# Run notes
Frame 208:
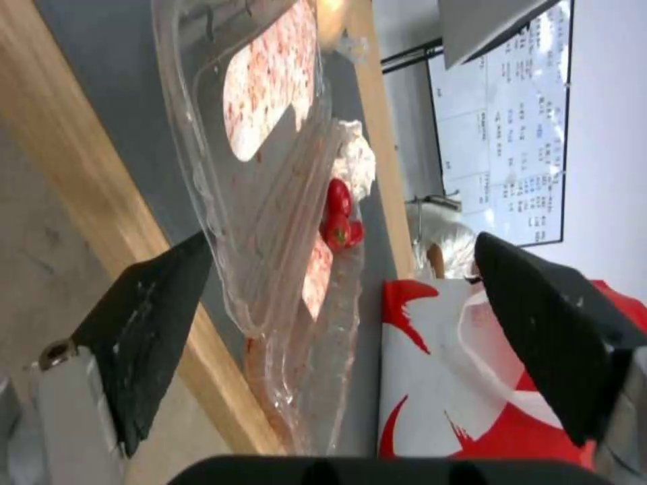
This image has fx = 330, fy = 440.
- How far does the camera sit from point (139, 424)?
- Depth: 0.08m.
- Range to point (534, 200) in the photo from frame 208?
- Roughly 2.84m.
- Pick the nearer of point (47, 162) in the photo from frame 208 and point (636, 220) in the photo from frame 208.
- Pretty sure it's point (47, 162) in the photo from frame 208.
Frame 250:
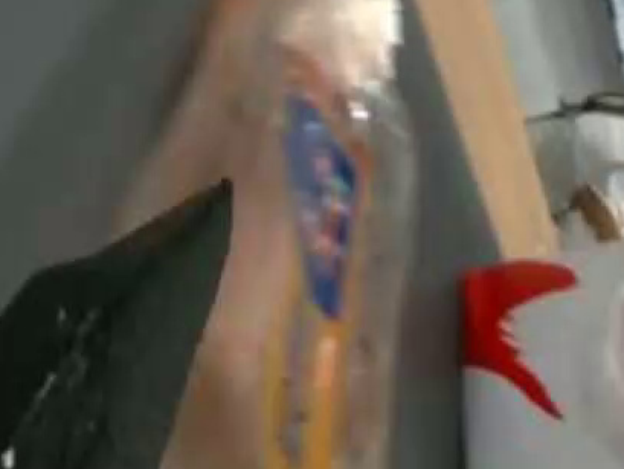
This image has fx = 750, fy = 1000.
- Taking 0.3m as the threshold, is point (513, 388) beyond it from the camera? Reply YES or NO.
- YES
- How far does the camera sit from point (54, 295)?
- About 0.10m.
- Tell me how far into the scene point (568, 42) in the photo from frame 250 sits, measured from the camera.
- 3.19m from the camera.
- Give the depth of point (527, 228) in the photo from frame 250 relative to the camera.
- Looks like 0.76m.
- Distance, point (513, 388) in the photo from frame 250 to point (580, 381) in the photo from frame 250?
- Just about 0.05m.
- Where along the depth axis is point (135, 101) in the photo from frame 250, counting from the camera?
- Its depth is about 0.25m.
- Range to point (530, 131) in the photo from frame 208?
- I'd say 2.62m.
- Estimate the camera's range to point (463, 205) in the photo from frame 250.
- That's 0.55m.
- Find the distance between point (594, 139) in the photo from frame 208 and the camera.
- I'd estimate 2.50m.
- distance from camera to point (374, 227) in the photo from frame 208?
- It's 0.50m away.
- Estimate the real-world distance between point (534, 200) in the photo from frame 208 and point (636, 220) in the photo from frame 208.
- approx 0.77m
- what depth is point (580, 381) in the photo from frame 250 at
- The camera is 0.39m from point (580, 381) in the photo from frame 250.
